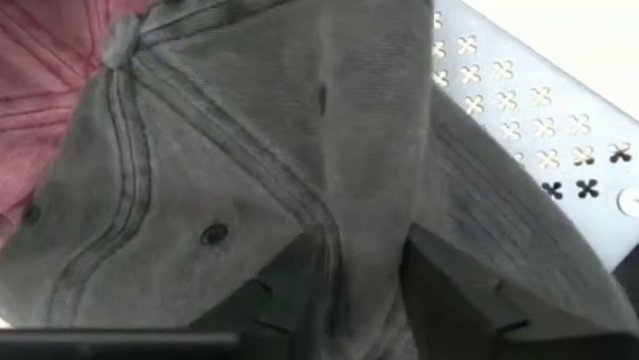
the dark grey hat at x=251, y=123 z distance from camera ... 12.0 centimetres
closer: point x=411, y=224 or the perforated metal rack at x=531, y=98 ... Point x=411, y=224
depth at point x=157, y=221 ... 12.7 centimetres
point x=521, y=8 depth value ... 29.0 centimetres
point x=516, y=246 range from camera ... 13.2 centimetres
estimated depth of point x=87, y=323 ... 12.9 centimetres
point x=251, y=60 distance to camera ... 12.2 centimetres
